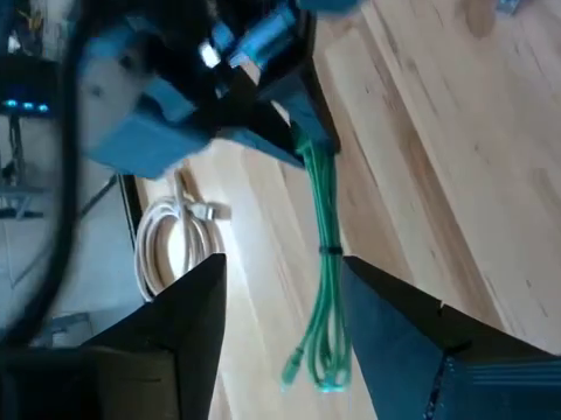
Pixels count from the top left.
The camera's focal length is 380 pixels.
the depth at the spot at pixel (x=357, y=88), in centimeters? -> In this image, the depth of the spot at pixel (x=357, y=88) is roughly 32.3 cm.
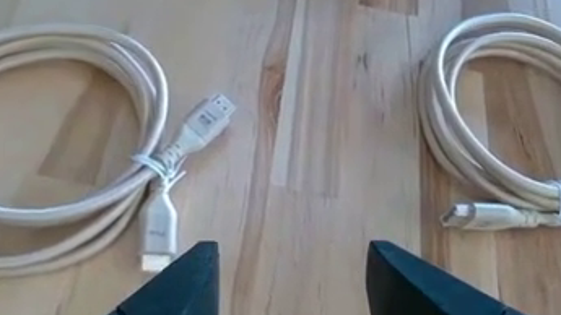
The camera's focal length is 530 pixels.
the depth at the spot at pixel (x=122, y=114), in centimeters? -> In this image, the depth of the spot at pixel (x=122, y=114) is roughly 30.6 cm.
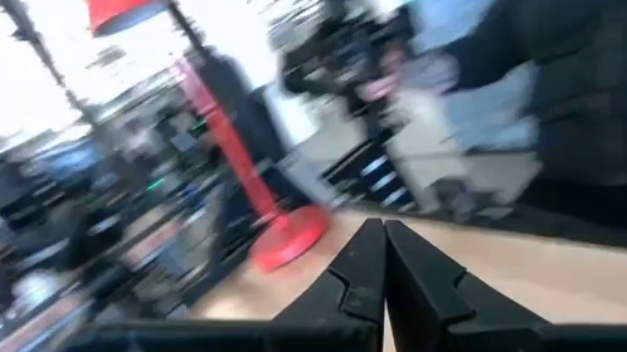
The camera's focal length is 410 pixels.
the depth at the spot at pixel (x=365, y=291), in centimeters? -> In this image, the depth of the spot at pixel (x=365, y=291) is roughly 6.7 cm.
